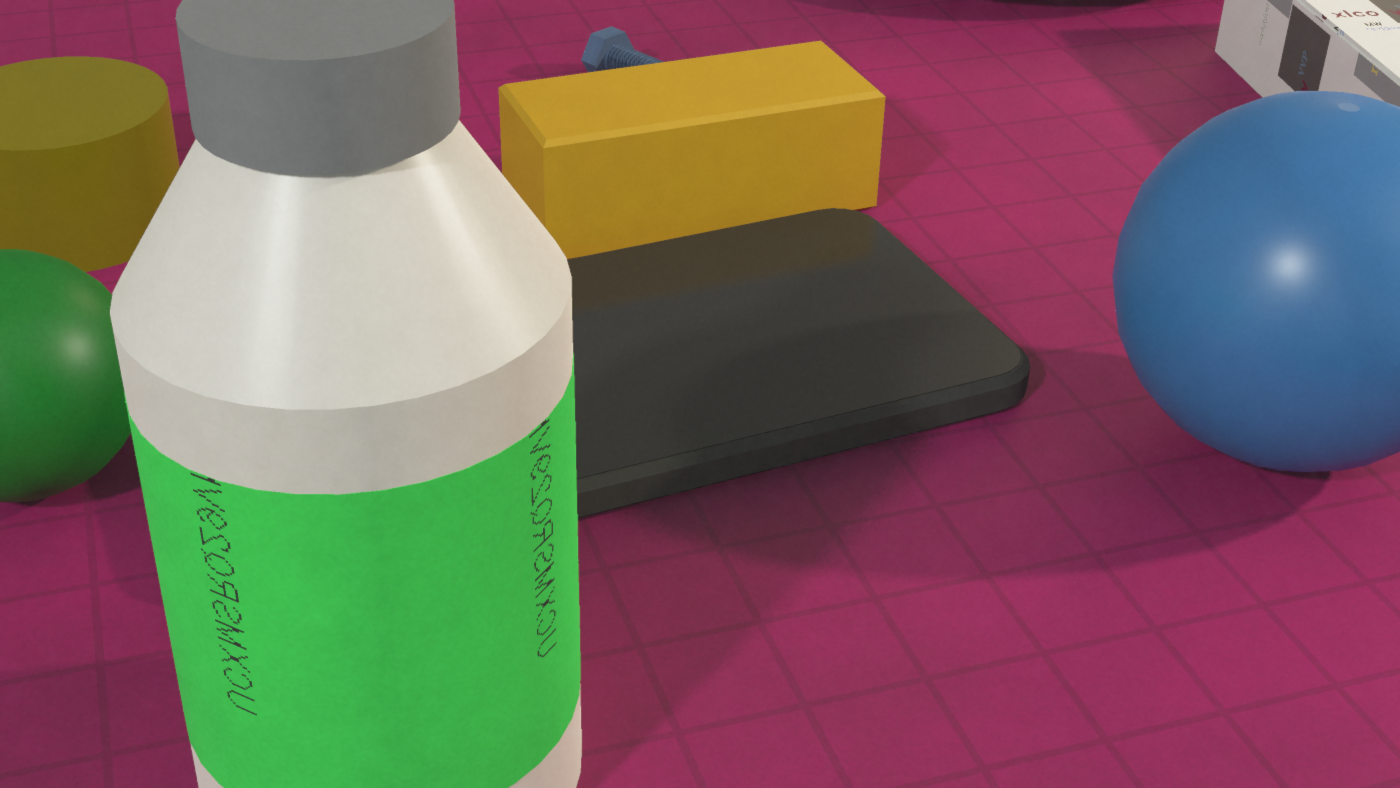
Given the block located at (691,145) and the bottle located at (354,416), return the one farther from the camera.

the block

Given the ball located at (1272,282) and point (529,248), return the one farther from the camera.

the ball located at (1272,282)

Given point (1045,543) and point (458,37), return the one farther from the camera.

point (458,37)

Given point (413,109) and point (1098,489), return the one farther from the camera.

point (1098,489)

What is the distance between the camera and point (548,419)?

21.3 cm

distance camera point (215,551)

20.7 cm

